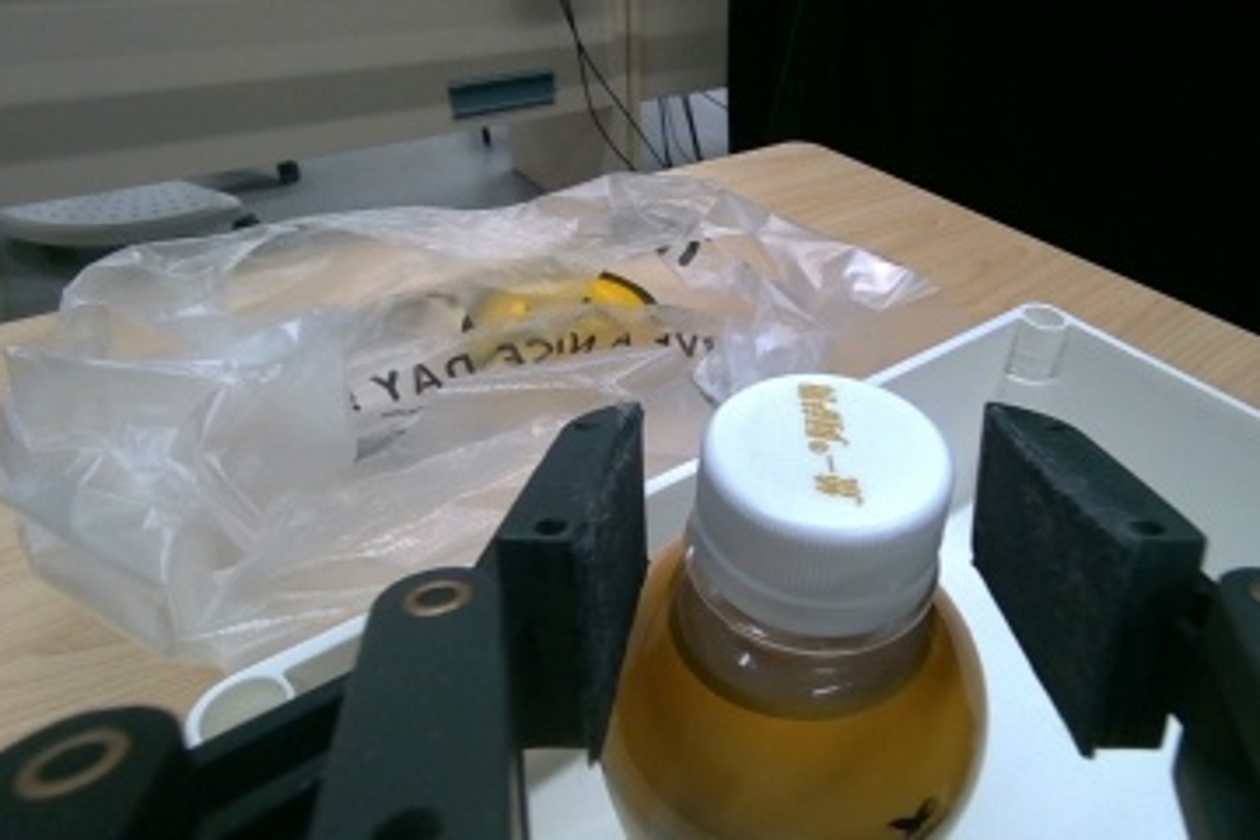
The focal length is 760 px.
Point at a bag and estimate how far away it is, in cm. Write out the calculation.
Pixel: (302, 386)
Edge pixels: (22, 532), (744, 199)
Apparent size = sqrt((744 - 22)^2 + (532 - 199)^2) = 795 px
Real size ≈ 27.8 cm
Depth = focal length * real size / apparent size = 760 * 27.8 / 795 = 26.6 cm
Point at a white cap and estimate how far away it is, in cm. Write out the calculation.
Pixel: (827, 463)
Edge pixels: (698, 485), (943, 526)
Apparent size = sqrt((943 - 698)^2 + (526 - 485)^2) = 248 px
Real size ≈ 2.7 cm
Depth = focal length * real size / apparent size = 760 * 2.7 / 248 = 8.3 cm
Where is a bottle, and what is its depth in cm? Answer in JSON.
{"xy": [796, 729], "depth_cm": 8.8}
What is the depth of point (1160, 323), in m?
0.457
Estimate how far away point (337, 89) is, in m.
1.272
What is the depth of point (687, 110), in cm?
185.6
